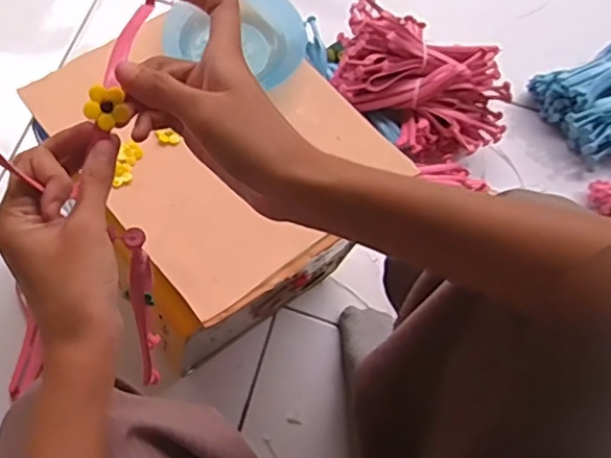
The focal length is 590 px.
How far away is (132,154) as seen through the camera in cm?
50.2

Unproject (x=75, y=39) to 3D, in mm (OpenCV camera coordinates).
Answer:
(-351, -292, 862)

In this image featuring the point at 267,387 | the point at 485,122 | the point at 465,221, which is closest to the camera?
the point at 465,221

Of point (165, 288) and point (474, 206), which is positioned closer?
point (474, 206)

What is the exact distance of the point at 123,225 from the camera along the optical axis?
48.3cm

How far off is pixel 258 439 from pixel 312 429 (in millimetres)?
62

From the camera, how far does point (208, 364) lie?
679mm

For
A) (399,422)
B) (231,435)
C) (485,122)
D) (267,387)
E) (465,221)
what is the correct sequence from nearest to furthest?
(465,221)
(231,435)
(399,422)
(267,387)
(485,122)

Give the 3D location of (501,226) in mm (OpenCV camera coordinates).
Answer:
(89, -1, 309)

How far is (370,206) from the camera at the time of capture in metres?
0.297

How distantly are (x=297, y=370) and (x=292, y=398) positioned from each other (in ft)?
0.104

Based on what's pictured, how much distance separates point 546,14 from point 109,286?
3.132 ft

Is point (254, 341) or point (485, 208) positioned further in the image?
point (254, 341)

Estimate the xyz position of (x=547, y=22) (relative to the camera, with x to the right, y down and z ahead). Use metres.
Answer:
(0.362, -0.321, 1.037)

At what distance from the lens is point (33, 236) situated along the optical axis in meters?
0.267

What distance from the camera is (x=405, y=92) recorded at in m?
0.814

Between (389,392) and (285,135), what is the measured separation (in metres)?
0.212

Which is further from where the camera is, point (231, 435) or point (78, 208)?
point (231, 435)

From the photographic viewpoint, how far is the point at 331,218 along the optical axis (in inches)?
12.15

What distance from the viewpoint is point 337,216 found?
0.305m

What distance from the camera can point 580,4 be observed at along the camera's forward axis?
3.373ft

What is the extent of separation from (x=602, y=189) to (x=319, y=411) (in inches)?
17.98

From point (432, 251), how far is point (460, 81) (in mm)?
537
